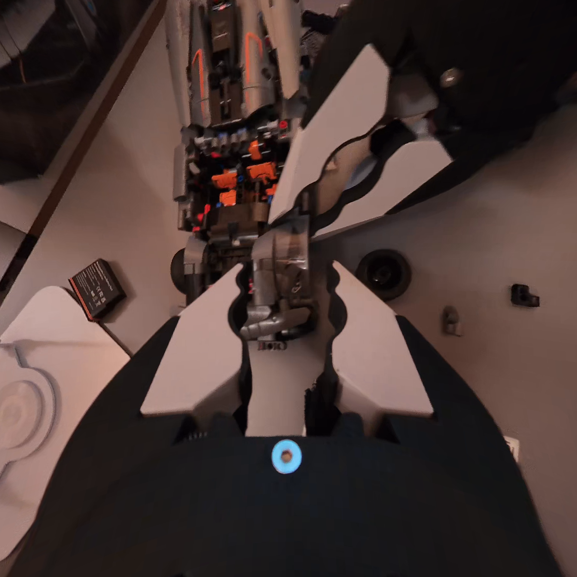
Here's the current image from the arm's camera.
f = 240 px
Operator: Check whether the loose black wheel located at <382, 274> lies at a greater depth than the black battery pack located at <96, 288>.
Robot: No
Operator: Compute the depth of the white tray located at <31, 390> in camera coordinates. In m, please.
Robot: 0.239
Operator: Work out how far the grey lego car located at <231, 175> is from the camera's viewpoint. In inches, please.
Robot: 8.0
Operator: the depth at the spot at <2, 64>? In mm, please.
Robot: 243
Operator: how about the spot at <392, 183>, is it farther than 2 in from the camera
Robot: Yes
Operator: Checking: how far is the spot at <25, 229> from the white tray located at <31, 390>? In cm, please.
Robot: 19.4
